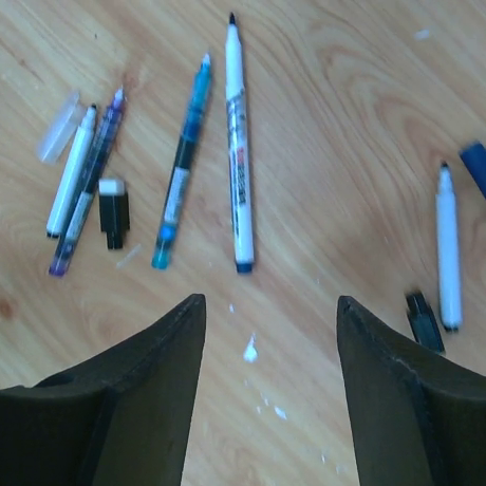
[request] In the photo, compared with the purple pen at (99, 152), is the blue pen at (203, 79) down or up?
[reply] Up.
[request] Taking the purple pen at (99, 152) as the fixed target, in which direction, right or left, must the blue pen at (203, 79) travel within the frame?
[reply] Left.
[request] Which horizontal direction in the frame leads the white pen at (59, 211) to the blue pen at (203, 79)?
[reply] Right.
